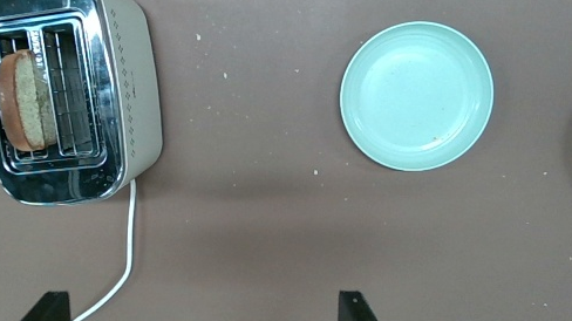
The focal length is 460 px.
Looking at the image, are the gripper's fingertips to the left or to the right of the toaster?
right
is the bread slice right of the gripper? Reply YES or NO.
NO
Which direction in the image, down or up, should the toaster be moved toward the bread slice?
down
